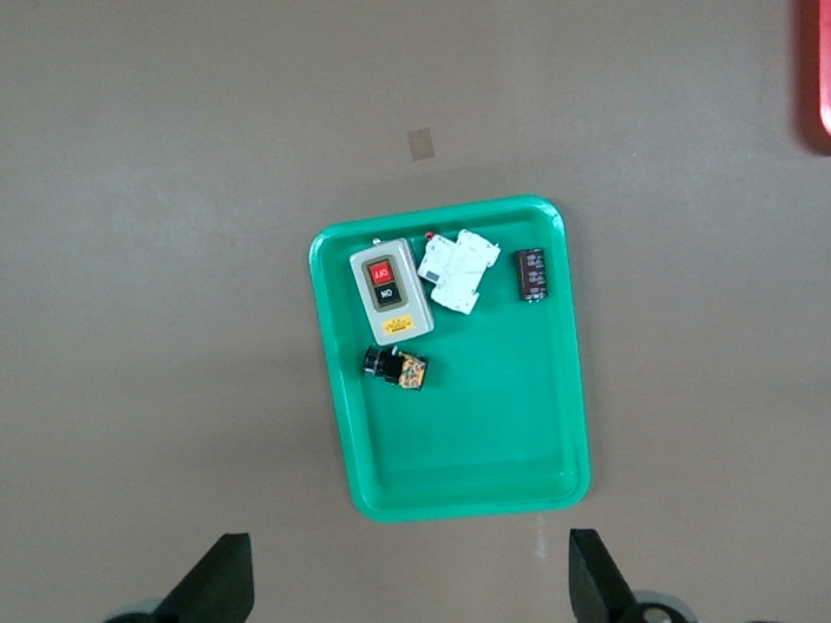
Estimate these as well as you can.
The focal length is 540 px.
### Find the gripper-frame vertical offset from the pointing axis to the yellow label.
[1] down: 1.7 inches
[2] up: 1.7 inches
[2]

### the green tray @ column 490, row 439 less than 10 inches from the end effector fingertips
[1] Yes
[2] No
[2]

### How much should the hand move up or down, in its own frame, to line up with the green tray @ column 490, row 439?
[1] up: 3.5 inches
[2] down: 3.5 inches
[2]

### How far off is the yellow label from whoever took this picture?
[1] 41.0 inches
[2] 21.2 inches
[2]

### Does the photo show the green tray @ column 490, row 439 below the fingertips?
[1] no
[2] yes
[1]

